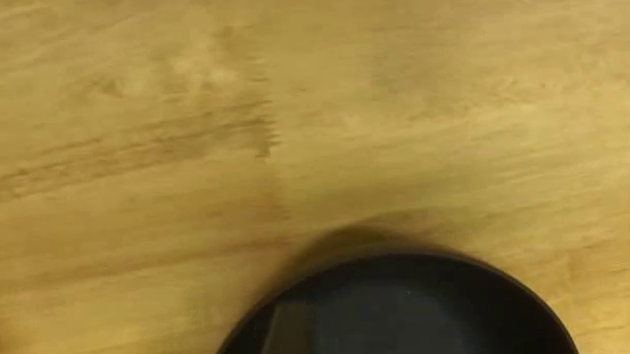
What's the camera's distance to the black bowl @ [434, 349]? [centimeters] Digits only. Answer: 37.5
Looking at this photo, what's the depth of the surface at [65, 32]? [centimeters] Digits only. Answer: 33.7
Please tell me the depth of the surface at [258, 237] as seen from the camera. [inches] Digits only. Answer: 14.3
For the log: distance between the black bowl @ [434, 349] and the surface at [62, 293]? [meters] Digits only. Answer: 0.182
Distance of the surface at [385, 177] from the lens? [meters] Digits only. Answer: 0.358
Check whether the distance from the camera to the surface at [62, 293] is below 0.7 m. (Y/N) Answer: Y
